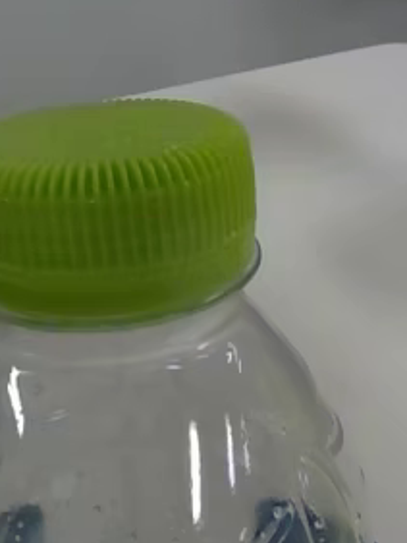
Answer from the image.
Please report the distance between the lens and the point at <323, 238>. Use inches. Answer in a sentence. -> From where the picture was taken, the point at <323, 238> is about 23.2 in away.
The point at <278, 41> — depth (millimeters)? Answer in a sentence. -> The point at <278, 41> appears at a camera distance of 1942 mm.
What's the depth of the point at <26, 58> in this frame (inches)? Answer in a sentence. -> The z-distance from the camera to the point at <26, 58> is 69.5 in.
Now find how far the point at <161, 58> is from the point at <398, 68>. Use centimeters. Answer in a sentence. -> Measured point to point, the point at <398, 68> and the point at <161, 58> are 99.2 cm apart.
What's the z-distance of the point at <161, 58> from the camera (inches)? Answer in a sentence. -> From where the picture was taken, the point at <161, 58> is about 73.5 in away.
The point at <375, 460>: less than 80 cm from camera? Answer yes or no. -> yes
